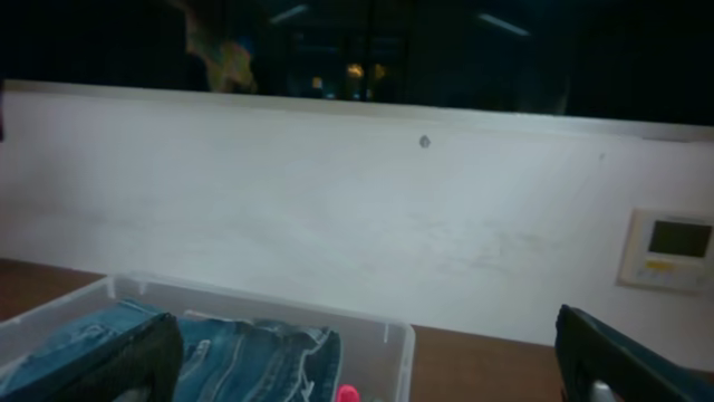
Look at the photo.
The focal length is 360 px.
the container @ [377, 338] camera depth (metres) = 0.414
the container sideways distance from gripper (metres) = 0.026 to the right
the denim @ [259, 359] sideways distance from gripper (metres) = 0.096 to the left
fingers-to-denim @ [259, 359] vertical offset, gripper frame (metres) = 0.224 down
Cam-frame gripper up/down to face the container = down
